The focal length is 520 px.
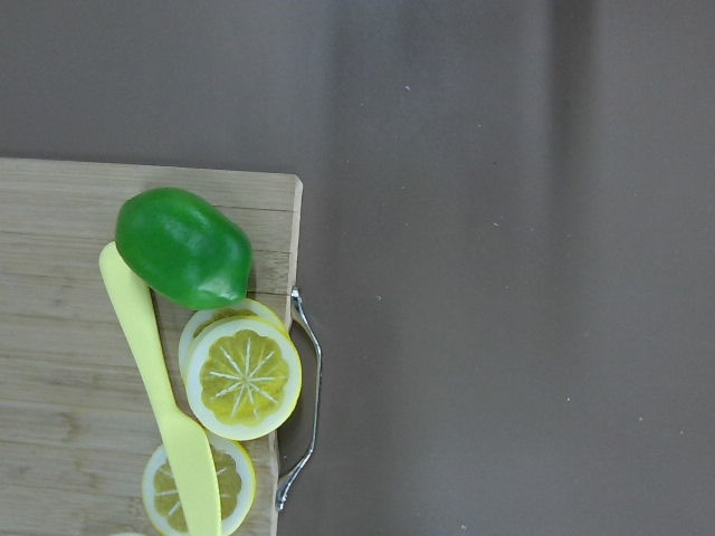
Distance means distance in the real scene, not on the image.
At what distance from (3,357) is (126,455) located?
86 mm

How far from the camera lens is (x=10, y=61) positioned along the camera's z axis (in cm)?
30.7

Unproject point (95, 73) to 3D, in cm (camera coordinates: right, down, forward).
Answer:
(-15.5, -11.4, 30.4)

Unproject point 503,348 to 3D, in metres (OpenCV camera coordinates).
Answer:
(0.079, 0.045, 0.283)

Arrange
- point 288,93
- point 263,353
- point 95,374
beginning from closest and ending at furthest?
1. point 263,353
2. point 95,374
3. point 288,93

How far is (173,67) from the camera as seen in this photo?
30.2cm

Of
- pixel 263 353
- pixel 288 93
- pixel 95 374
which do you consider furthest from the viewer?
pixel 288 93

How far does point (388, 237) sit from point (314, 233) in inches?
1.64

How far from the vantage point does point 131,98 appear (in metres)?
0.302

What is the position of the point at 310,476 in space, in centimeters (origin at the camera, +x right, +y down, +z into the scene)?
(-2.7, 11.5, 28.3)

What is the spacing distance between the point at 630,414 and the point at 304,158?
0.747 feet

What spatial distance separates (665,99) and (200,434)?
30.9cm

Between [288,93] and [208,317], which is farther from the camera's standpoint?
[288,93]

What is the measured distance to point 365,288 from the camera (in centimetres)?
28.9

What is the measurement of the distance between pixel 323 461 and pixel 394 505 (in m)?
0.045

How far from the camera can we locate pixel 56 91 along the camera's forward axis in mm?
304

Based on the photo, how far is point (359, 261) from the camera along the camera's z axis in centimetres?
29.0

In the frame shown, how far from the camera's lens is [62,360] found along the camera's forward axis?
0.278 m

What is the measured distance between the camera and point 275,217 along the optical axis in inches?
10.90

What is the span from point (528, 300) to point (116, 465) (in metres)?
0.238

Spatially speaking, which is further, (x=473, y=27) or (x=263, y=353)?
(x=473, y=27)

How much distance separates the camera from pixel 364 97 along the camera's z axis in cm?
29.6
